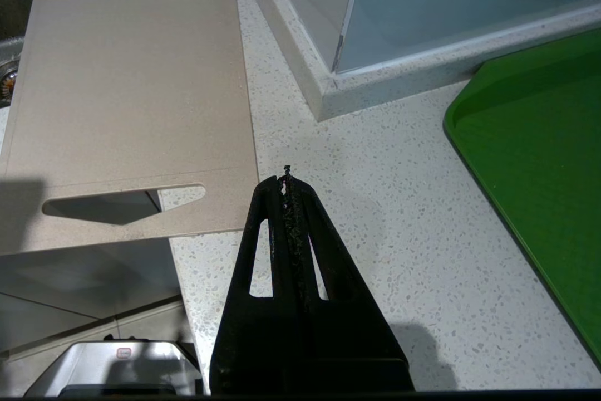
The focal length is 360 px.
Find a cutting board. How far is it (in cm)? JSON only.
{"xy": [126, 101], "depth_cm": 38.8}
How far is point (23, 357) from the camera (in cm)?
104.3
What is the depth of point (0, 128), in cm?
37.9
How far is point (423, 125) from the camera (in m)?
0.374
